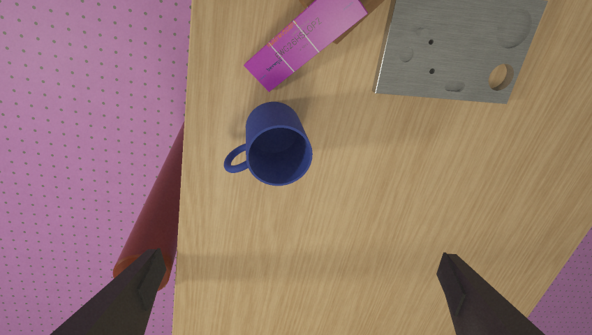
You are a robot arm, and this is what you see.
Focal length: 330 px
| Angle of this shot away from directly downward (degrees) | 28 |
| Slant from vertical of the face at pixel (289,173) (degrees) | 0 |
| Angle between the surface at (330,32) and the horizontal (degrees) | 20 |
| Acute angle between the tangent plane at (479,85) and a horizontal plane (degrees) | 0 |
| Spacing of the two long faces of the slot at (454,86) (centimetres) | 1.5 |
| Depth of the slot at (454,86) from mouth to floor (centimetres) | 0.7 |
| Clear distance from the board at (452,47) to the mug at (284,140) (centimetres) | 11.4 |
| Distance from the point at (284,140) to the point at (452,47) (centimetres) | 26.9 |
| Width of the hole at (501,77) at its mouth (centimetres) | 3.9 |
